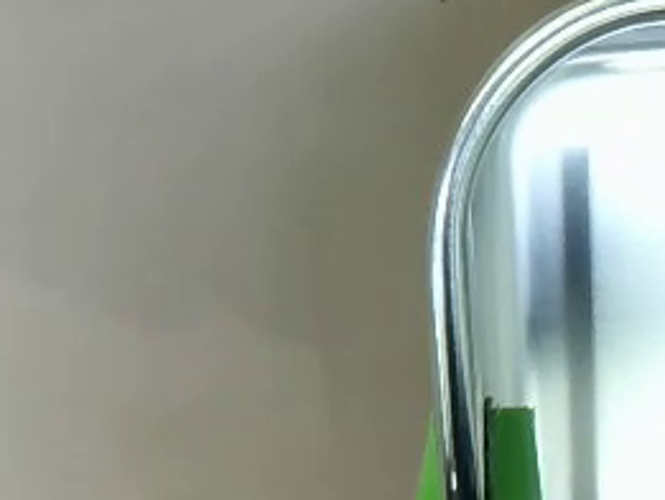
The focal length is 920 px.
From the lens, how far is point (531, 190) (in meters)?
0.152

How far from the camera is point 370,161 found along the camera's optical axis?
0.158m

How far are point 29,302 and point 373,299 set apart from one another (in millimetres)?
65

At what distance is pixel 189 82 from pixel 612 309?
0.083 meters

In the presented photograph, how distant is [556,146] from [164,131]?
0.067m

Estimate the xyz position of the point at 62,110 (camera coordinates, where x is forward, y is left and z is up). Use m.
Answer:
(0.160, 0.049, 0.024)

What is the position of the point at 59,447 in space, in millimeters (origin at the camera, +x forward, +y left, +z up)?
(180, 56, -40)

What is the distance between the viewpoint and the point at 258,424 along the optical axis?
0.571 ft

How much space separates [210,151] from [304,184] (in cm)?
1.7

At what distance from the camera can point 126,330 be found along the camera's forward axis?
17.1 centimetres

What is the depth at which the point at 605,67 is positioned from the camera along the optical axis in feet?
0.476

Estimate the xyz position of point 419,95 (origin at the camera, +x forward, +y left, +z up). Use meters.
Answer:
(0.154, -0.014, 0.026)

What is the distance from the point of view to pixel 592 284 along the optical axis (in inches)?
6.10

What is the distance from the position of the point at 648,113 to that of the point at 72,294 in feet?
0.355

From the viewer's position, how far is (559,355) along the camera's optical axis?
159 millimetres

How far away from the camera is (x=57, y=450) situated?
0.590 feet

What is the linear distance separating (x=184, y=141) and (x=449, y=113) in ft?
0.151

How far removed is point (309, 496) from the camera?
0.178 metres
